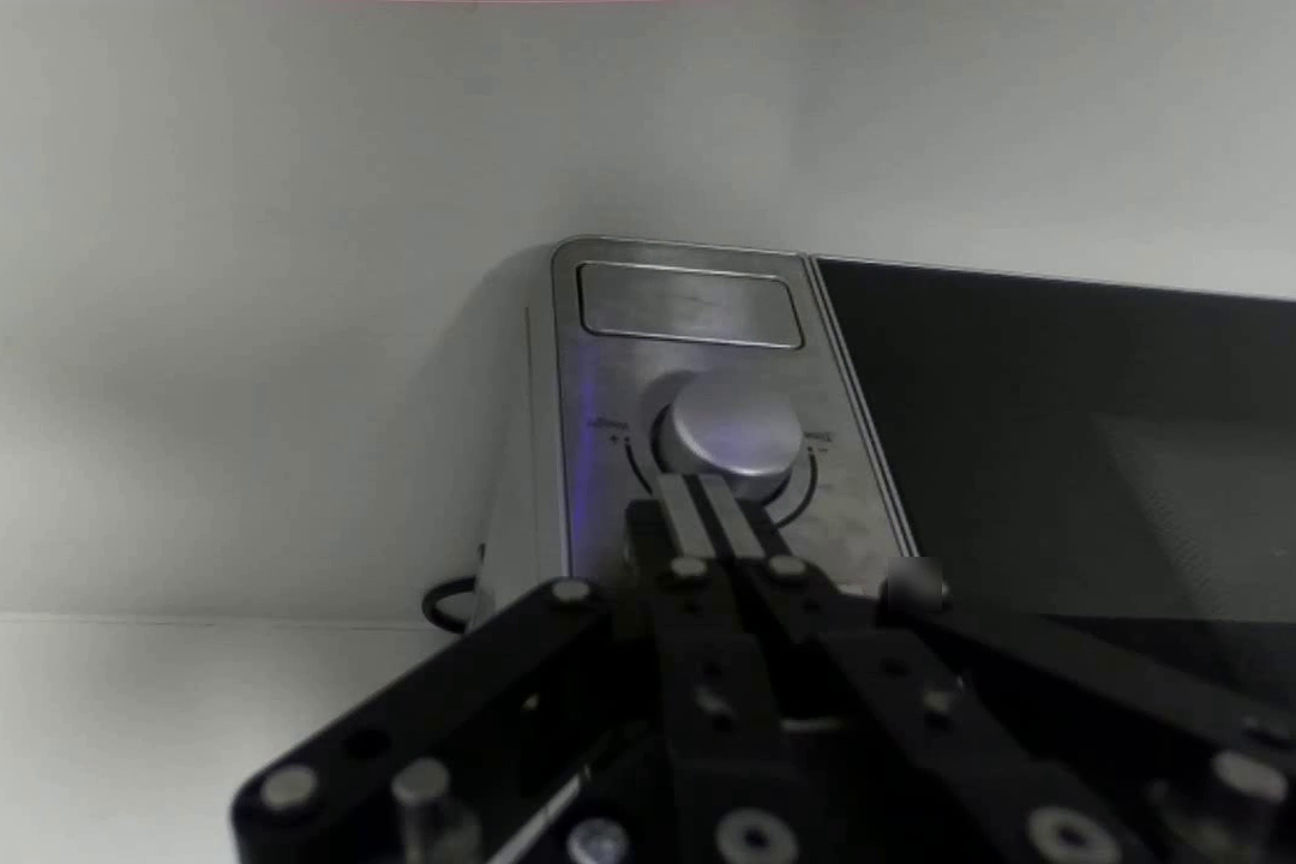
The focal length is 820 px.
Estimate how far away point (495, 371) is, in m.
0.291
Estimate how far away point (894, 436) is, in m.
0.202
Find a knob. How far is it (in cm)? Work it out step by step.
Location: (729, 427)
Edges: (668, 407), (799, 455)
Size in pixels = √((799 − 668)² + (455 − 407)²) = 140 px
Real size ≈ 3.0 cm
Depth = focal length × real size ÷ size in pixels = 820 × 3.0 ÷ 140 = 17.6 cm
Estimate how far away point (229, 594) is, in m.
0.426
